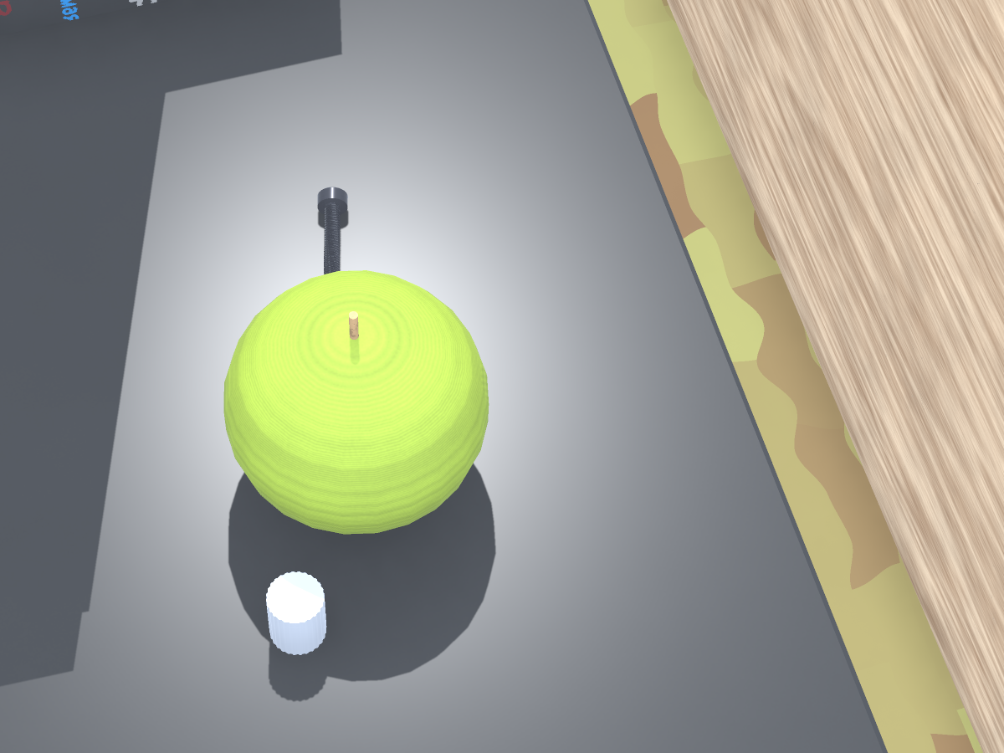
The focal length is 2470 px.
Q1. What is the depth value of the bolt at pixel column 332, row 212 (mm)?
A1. Approx. 769 millimetres

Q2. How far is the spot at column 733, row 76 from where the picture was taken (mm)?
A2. Approx. 1925 millimetres

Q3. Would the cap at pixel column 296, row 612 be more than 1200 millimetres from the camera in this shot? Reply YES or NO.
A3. NO

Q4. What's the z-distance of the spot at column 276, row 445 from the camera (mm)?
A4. Approx. 671 millimetres

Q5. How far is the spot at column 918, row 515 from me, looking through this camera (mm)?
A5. Approx. 1729 millimetres

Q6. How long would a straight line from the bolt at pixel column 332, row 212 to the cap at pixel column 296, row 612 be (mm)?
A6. Approx. 146 millimetres

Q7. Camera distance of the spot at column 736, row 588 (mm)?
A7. Approx. 711 millimetres

